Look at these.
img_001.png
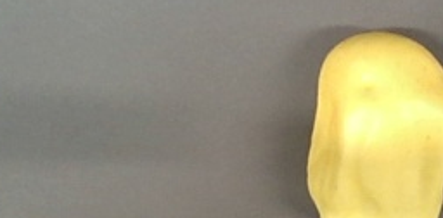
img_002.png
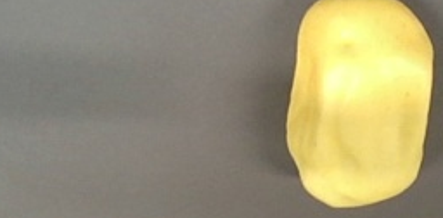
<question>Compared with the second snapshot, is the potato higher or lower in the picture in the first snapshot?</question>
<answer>Lower</answer>
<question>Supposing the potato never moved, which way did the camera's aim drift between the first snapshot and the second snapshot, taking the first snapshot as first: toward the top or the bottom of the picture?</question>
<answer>The bottom</answer>
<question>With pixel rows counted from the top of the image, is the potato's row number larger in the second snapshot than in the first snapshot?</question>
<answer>No</answer>
